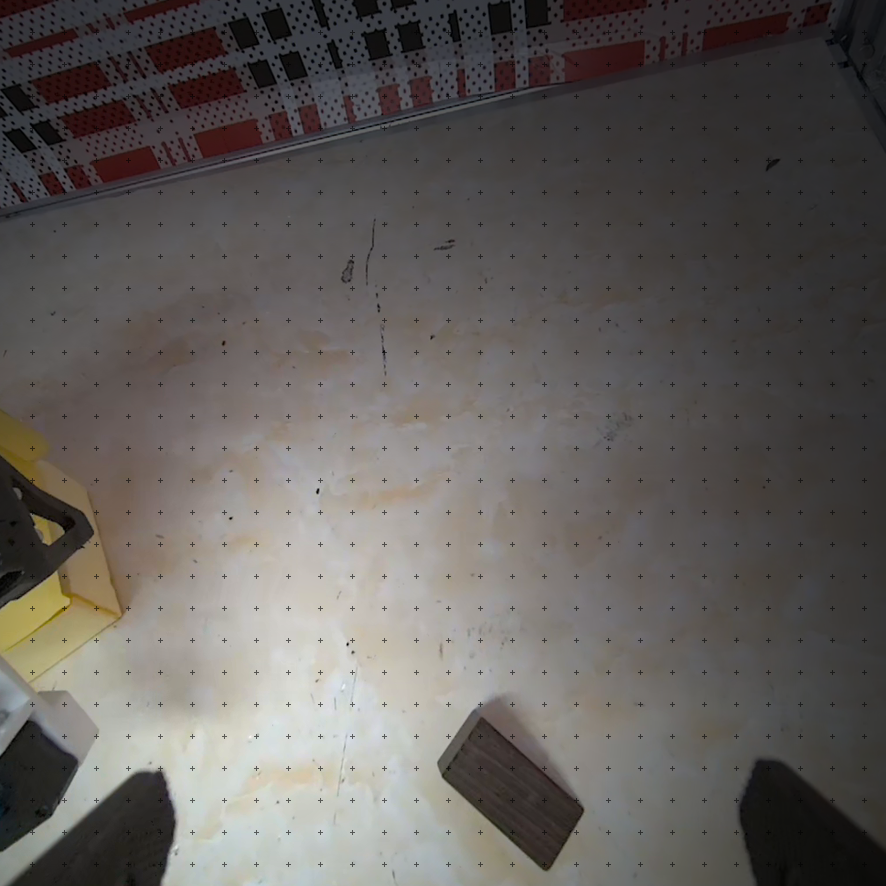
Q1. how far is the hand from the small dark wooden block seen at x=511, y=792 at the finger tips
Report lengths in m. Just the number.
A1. 0.187

